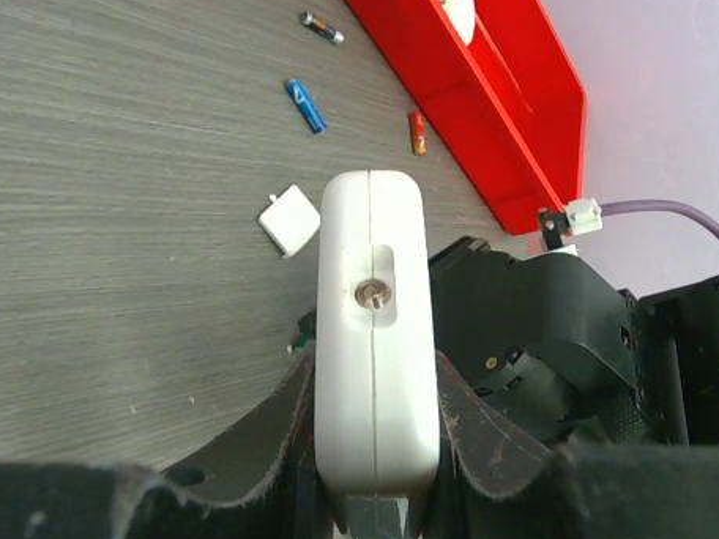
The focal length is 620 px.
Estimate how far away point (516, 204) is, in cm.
66.1
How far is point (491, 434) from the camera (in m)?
0.10
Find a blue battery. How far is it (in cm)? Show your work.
Position in the image: (292, 85)
Edges: (291, 81), (322, 131)
Size in the image = sqrt((322 - 291)**2 + (131 - 81)**2) = 59 px
Actual size ~ 4.1 cm
Depth = focal length * actual size / size in the image = 620 * 4.1 / 59 = 43.1 cm
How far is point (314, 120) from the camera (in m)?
0.46
